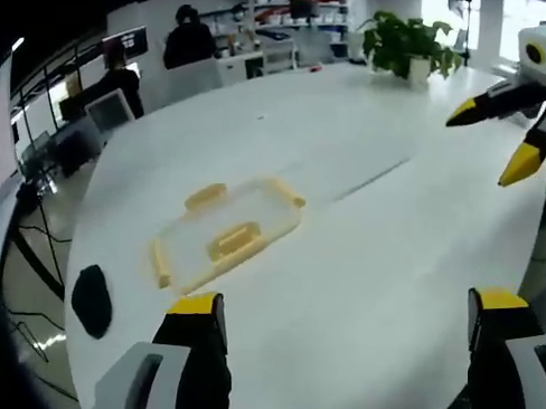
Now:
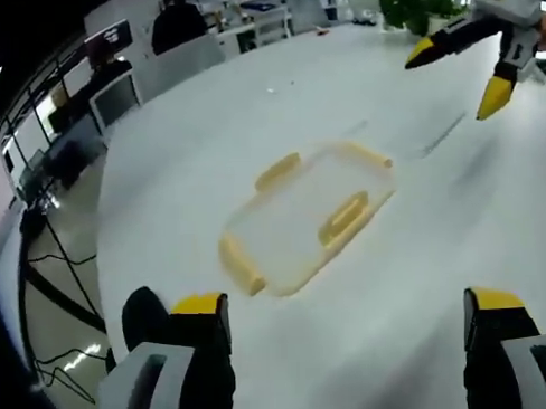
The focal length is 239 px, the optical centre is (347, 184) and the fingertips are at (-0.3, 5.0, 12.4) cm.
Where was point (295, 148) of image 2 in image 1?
[234, 178]
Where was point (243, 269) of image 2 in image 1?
[157, 266]
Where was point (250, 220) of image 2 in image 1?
[178, 231]
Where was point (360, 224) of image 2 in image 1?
[253, 250]
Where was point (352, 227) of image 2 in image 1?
[244, 251]
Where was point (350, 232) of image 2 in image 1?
[242, 256]
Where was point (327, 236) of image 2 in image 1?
[216, 254]
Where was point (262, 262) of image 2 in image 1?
[174, 264]
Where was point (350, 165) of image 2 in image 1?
[268, 200]
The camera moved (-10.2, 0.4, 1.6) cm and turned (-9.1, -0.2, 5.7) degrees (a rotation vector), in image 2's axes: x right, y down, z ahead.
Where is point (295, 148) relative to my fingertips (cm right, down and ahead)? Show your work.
Match in image 1: (234, 178)
Lens distortion: too large to triangulate
Depth by eye ≈ 31.2 cm
Right of the camera ≈ -6.9 cm
Down from the camera ≈ -4.8 cm
From the fingertips = (right, down, depth) − fingertips = (-6.9, -4.8, 31.2) − (-0.3, 5.0, 12.4) = (-6.6, -9.8, 18.8) cm
Between the fingers? no
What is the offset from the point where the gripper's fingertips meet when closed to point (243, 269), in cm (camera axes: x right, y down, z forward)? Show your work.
Match in image 1: (157, 266)
Lens distortion: too large to triangulate
Depth by eye ≈ 18.1 cm
Right of the camera ≈ -8.9 cm
Down from the camera ≈ 7.4 cm
From the fingertips = (right, down, depth) − fingertips = (-8.9, 7.4, 18.1) − (-0.3, 5.0, 12.4) = (-8.6, 2.4, 5.7) cm
Between the fingers? no
